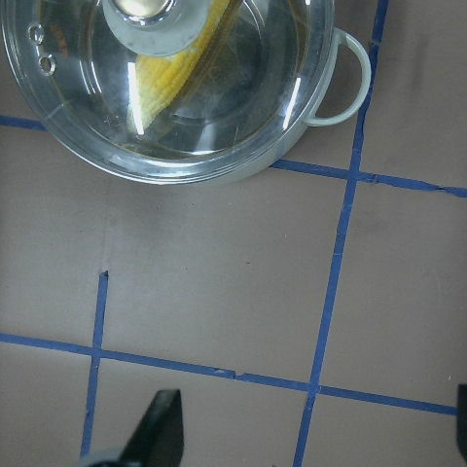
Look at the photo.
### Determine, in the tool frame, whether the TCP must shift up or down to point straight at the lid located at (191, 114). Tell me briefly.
It's up.

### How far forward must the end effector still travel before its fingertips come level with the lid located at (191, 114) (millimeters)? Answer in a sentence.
The lid located at (191, 114) lies ahead of the gripper tips, along the gripper axis, by 274 millimeters.

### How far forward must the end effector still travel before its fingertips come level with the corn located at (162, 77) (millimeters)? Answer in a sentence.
The corn located at (162, 77) lies ahead of the gripper tips, along the gripper axis, by 236 millimeters.

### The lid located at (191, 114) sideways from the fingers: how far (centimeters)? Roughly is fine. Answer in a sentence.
In the left-right direction, the lid located at (191, 114) is displaced from the claw by 10 centimeters to the left.

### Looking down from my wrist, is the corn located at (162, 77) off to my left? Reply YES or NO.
YES

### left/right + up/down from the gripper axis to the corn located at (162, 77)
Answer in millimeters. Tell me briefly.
It's 113 millimeters to the left and 163 millimeters up.

